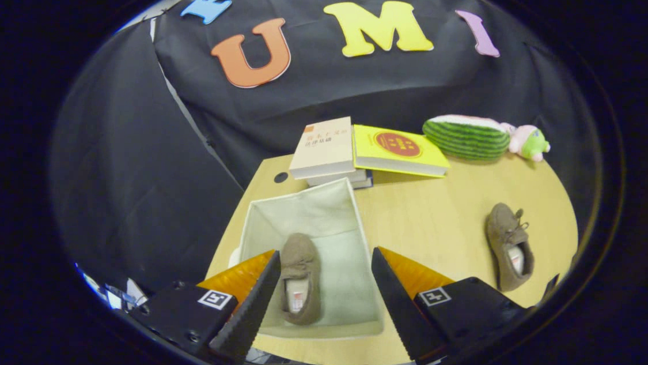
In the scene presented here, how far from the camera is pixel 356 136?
1.654 feet

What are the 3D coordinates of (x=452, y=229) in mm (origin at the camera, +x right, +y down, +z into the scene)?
(288, 122, 330)

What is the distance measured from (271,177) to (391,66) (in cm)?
67.6

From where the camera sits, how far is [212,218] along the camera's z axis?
0.877 m

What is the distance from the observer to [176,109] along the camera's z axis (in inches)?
24.50

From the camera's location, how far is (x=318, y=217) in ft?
1.238

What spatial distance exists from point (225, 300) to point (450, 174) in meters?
0.583

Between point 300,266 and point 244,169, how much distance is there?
2.651 feet

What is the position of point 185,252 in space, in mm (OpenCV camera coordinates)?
(-749, 442, 722)

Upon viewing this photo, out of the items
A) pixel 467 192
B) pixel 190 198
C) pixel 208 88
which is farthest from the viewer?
pixel 190 198

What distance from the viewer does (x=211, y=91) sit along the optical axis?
650 millimetres

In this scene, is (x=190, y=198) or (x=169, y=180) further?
(x=190, y=198)

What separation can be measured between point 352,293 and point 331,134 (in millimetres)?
503

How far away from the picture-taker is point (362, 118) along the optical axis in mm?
692

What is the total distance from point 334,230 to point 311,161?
20.4 centimetres

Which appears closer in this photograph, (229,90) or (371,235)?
(371,235)

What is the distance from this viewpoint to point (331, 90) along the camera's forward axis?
0.629 meters

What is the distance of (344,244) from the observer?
0.393 m

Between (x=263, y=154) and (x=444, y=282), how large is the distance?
3.004ft

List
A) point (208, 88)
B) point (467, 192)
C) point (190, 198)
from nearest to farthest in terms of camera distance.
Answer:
point (467, 192), point (208, 88), point (190, 198)

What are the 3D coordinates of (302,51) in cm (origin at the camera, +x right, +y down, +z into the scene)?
(-8.2, -56.6, 52.1)

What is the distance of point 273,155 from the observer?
881mm

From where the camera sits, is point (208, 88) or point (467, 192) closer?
point (467, 192)
